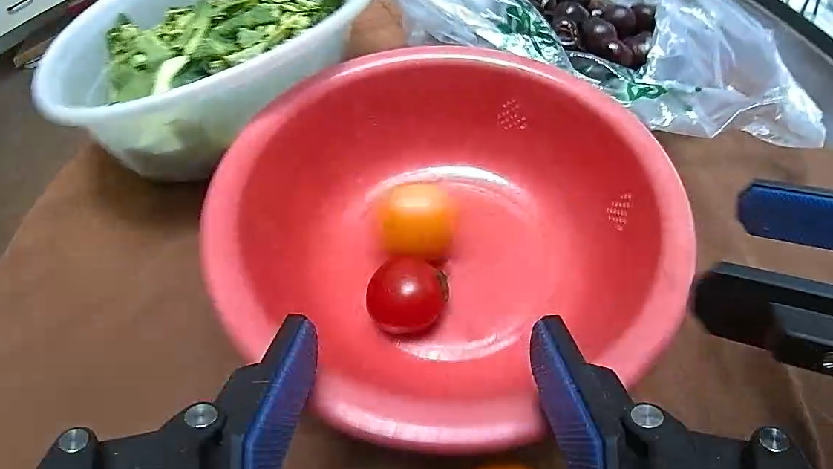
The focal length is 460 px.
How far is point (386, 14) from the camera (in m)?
0.377
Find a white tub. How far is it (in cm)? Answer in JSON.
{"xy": [174, 136], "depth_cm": 20.5}
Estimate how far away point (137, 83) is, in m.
0.238
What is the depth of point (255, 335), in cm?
13.5
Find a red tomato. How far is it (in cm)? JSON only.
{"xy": [405, 294], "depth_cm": 18.0}
